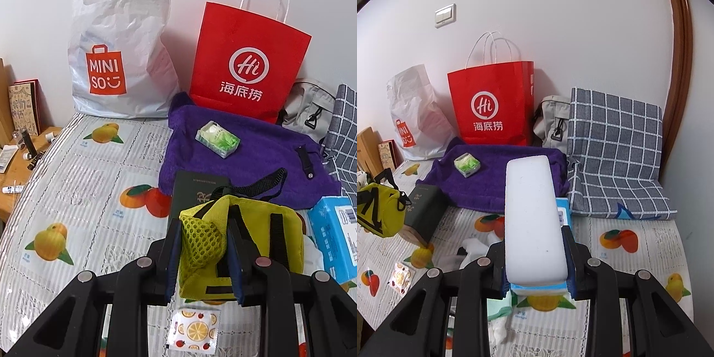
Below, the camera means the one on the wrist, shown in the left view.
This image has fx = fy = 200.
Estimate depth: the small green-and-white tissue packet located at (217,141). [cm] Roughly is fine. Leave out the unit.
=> 38
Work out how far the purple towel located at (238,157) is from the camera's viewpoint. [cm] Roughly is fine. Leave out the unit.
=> 40
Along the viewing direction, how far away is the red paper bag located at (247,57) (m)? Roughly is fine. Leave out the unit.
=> 0.35
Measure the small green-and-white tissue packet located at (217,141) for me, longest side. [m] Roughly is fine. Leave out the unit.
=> 0.08
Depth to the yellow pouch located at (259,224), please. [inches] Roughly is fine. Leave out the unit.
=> 5
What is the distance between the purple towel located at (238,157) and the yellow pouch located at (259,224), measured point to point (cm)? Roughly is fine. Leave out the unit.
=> 27
